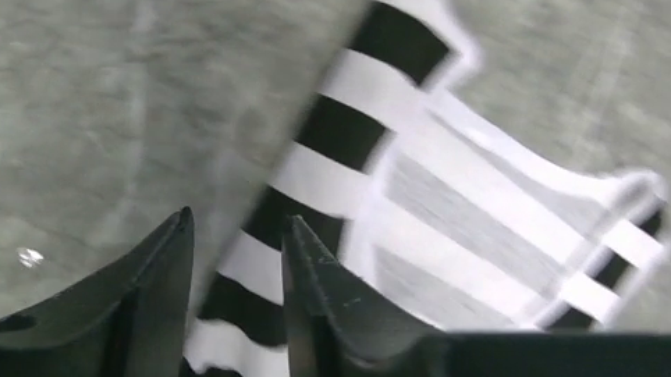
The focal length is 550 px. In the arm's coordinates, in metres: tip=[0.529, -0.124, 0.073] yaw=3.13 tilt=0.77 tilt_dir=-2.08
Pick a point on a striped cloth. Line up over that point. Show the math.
Striped cloth: pixel (480, 235)
Going straight down, the gripper lands at: (181, 182)
Offset right in the image ~ 0.146 m
Offset up in the image ~ -0.040 m
Image right, in the arm's axes = (cos(yaw), sin(yaw)) = (cos(3.13), sin(3.13)) = (-1.000, 0.012)
Image up, in the arm's axes = (-sin(yaw), cos(yaw)) = (-0.012, -1.000)
Move = offset right * image right + offset up * image up = 0.146 * (-1.000, 0.012) + (-0.040) * (-0.012, -1.000) = (-0.146, 0.042) m
New position = tip + move = (0.529, -0.124) + (-0.146, 0.042) = (0.383, -0.082) m
Distance to move = sqrt((-0.146)**2 + 0.042**2) = 0.152 m
Lined up before the move (within 0.02 m)? 0.152 >= 0.02, so no
